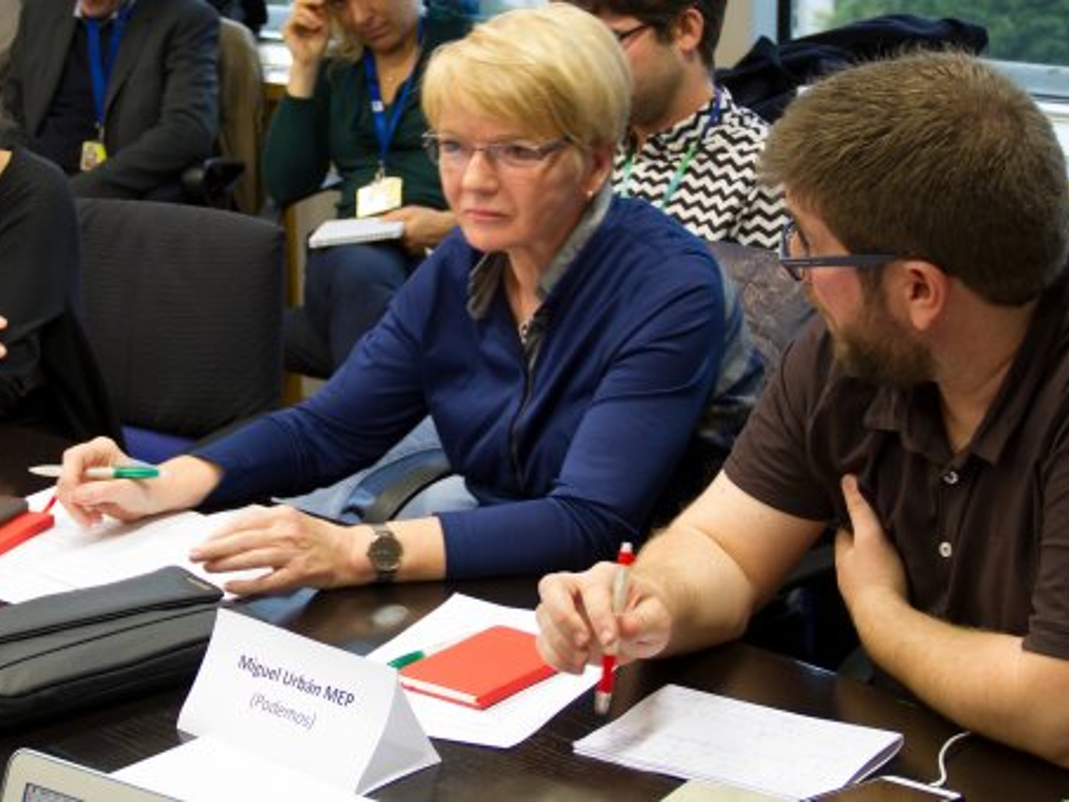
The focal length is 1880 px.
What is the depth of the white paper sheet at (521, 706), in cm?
176.6
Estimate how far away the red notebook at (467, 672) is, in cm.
180.9
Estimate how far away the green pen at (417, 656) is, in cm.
184.2
